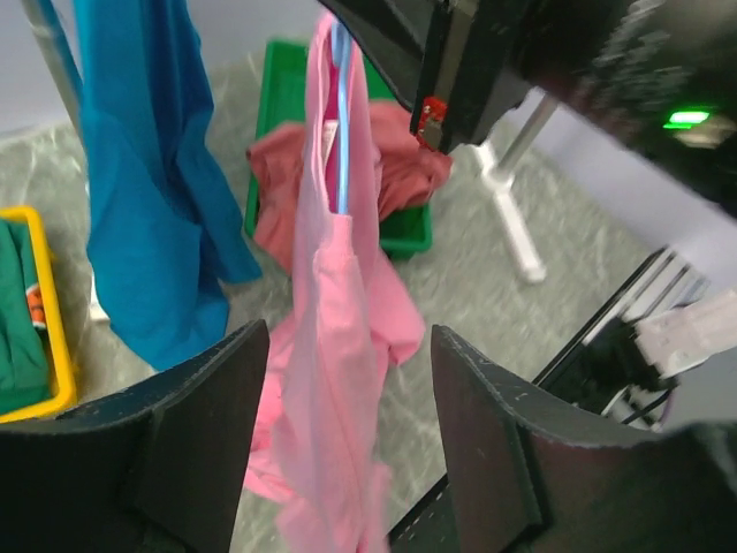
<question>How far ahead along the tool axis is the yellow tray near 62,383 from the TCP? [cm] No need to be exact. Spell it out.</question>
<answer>twelve centimetres</answer>
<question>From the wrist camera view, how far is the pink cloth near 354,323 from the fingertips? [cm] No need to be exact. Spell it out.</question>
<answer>four centimetres</answer>
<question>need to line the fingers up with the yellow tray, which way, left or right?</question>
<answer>left</answer>
